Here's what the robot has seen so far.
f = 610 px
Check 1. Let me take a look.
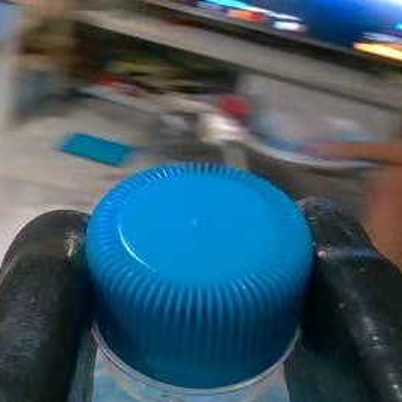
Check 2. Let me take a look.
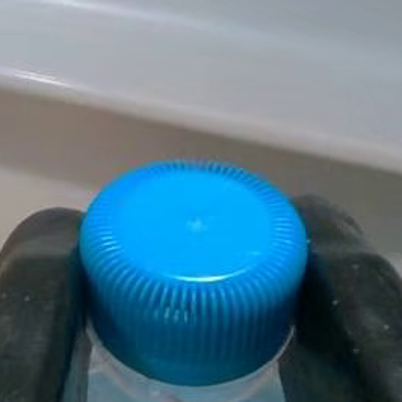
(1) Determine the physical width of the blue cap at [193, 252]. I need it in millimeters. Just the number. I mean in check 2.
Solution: 28
